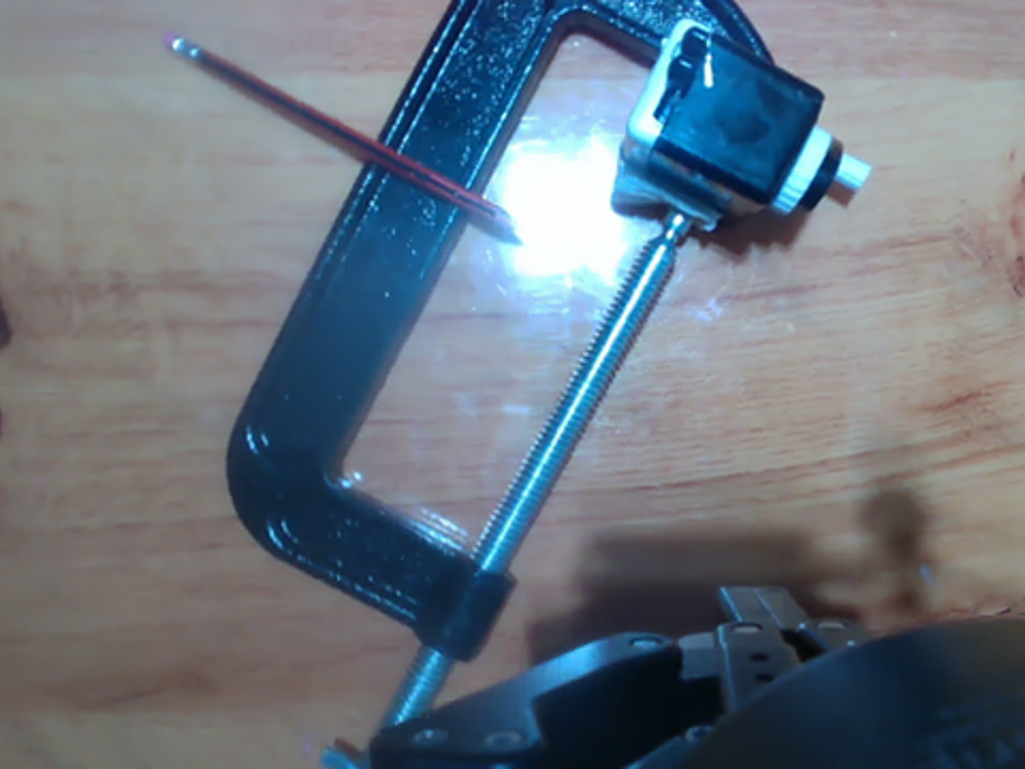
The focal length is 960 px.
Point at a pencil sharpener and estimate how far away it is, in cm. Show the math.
Pixel: (729, 150)
Edges: (638, 105), (827, 189)
Size in pixels = √((827 − 638)² + (189 − 105)²) = 207 px
Actual size ≈ 7.5 cm
Distance = focal length × actual size ÷ size in pixels = 960 × 7.5 ÷ 207 = 34.8 cm
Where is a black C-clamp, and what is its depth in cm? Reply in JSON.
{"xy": [325, 526], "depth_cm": 40.6}
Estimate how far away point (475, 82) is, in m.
0.400
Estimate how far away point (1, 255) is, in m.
0.416
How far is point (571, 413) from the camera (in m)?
0.396
